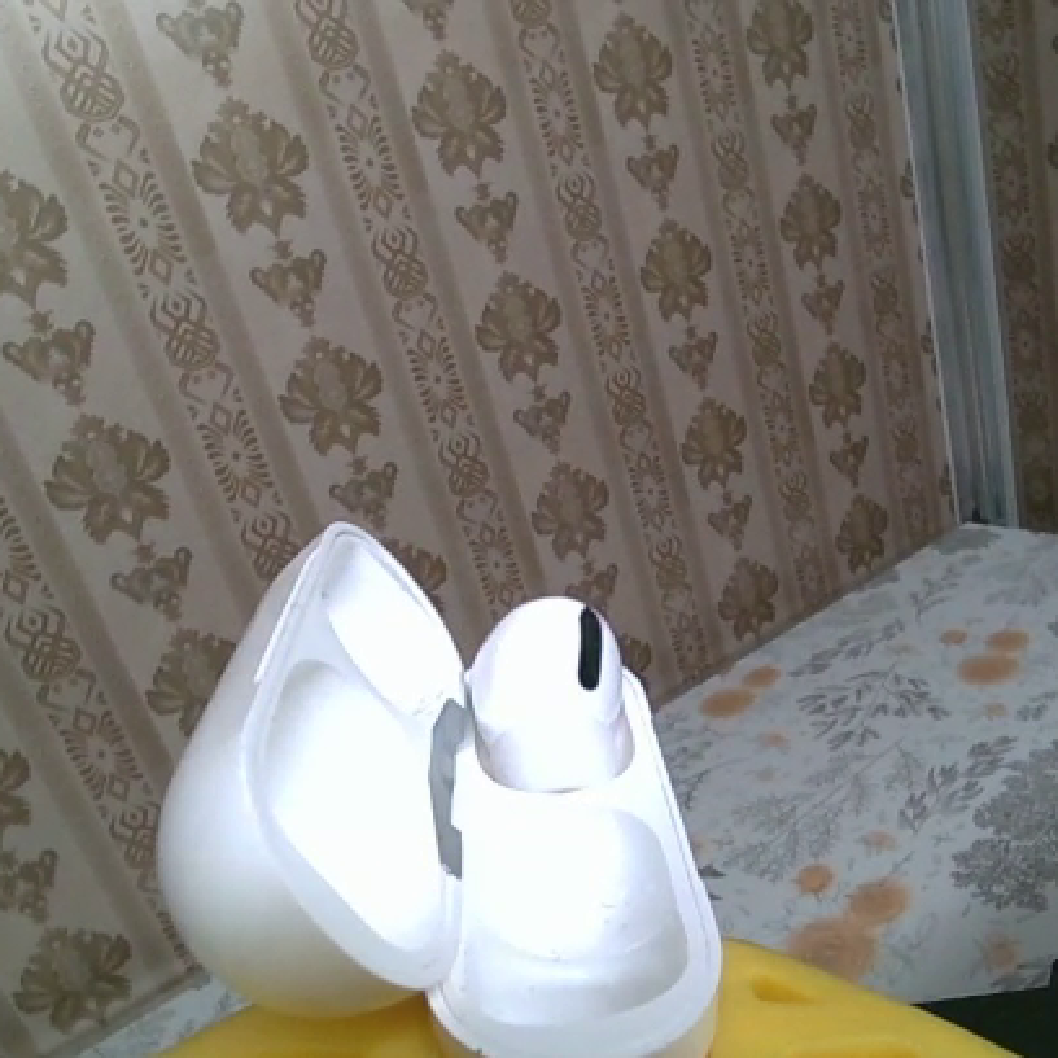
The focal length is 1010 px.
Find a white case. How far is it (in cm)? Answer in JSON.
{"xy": [556, 934], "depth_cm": 7.5}
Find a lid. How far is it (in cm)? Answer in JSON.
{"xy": [307, 836], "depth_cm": 6.4}
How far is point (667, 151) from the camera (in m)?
0.723
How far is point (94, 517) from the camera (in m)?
0.572
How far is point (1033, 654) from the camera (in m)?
0.692
